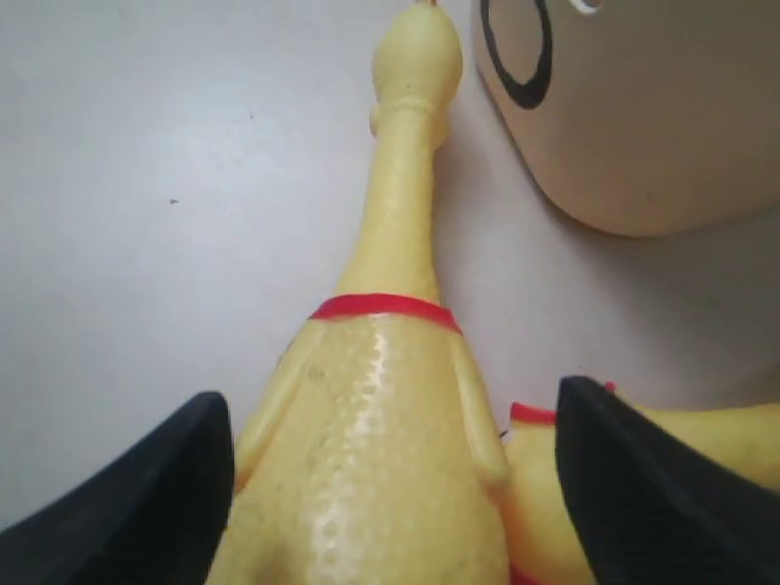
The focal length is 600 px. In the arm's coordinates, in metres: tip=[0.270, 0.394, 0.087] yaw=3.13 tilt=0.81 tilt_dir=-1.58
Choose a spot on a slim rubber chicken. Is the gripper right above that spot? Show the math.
Slim rubber chicken: pixel (545, 563)
Where the gripper would land: (384, 489)
Error right in the picture ~ 0.042 m
Error up in the picture ~ -0.022 m
Picture right, in the arm's axes = (cos(yaw), sin(yaw)) = (cos(3.13), sin(3.13)) = (-1.000, 0.012)
Picture up, in the arm's axes = (-sin(yaw), cos(yaw)) = (-0.012, -1.000)
Move = error right * picture right + error up * picture up = 0.042 * (-1.000, 0.012) + (-0.022) * (-0.012, -1.000) = (-0.042, 0.023) m
New position = tip + move = (0.270, 0.394) + (-0.042, 0.023) = (0.228, 0.417) m
Length of the move = sqrt((-0.042)**2 + 0.023**2) = 0.048 m
Lined up (within 0.02 m)? 0.048 >= 0.02, so no
